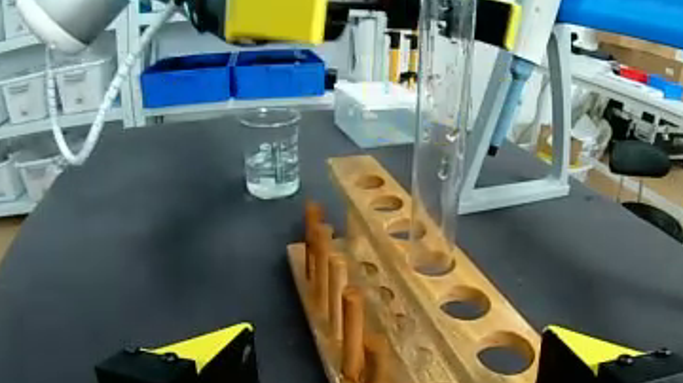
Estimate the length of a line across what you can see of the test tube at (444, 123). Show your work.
Actual size ≈ 1.9 cm
Edges: (418, 122), (468, 125)
Size in pixels = √((468 - 418)² + (125 - 122)²) = 50 px
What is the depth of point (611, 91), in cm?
172.5
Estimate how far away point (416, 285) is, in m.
0.167
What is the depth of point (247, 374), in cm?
9.8
